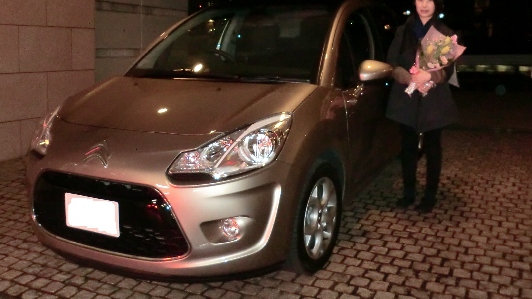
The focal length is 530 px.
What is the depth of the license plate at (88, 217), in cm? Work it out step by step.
Endpoints: (65, 210), (118, 219)
Real size ≈ 25.1 cm
Size in pixels = √((118 − 65)² + (219 − 210)²) = 54 px
Depth = focal length × real size ÷ size in pixels = 530 × 25.1 ÷ 54 = 246.4 cm
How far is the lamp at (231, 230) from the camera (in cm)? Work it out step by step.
Endpoints: (230, 218), (230, 240)
Real size ≈ 9.8 cm
Size in pixels = 240 − 218 = 22 px
Depth = focal length × real size ÷ size in pixels = 530 × 9.8 ÷ 22 = 236.1 cm
